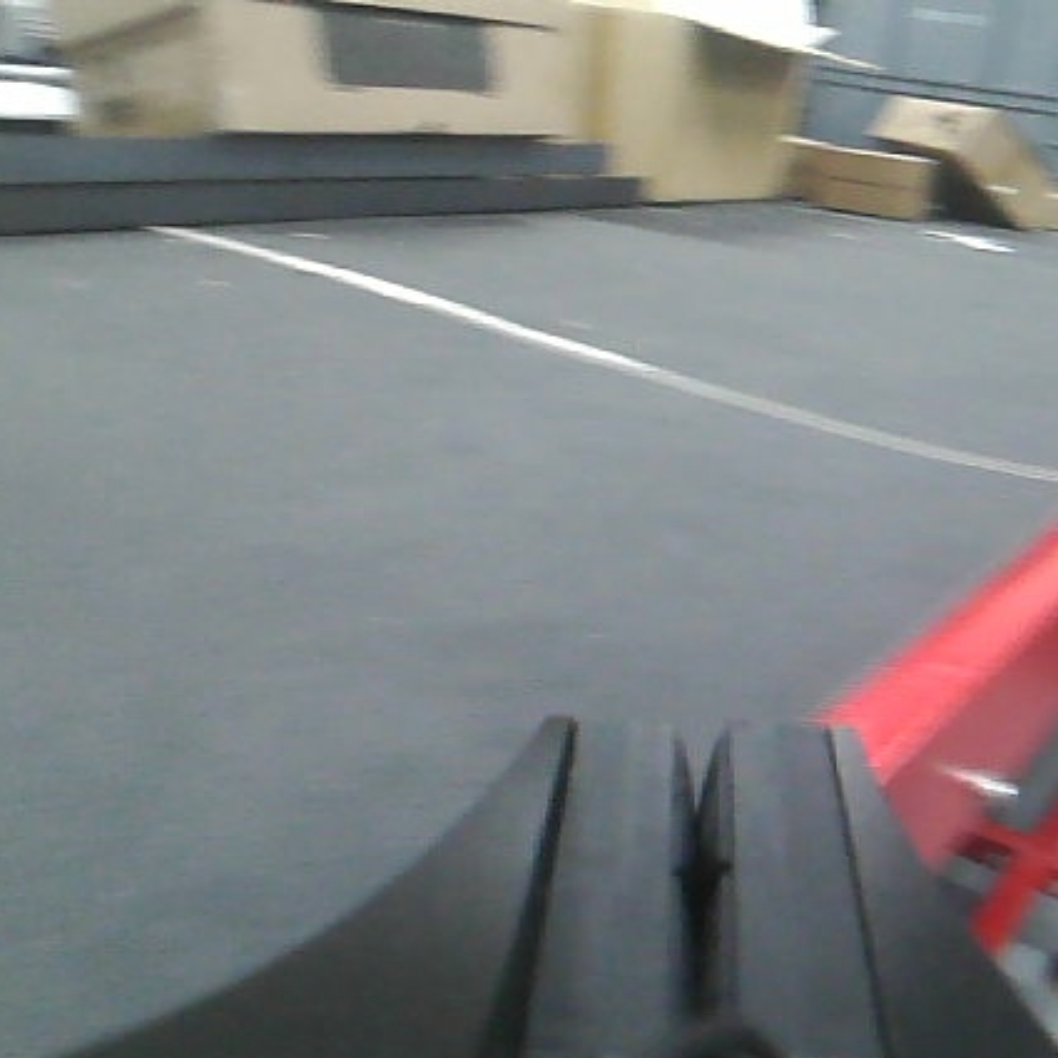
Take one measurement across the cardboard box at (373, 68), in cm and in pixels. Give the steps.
Actual size ≈ 54.3 cm
Endpoints: (75, 68), (573, 68)
Apparent size = 573 − 75 = 498 px
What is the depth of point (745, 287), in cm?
118.7
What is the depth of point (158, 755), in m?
0.36
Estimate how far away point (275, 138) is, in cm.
117.9
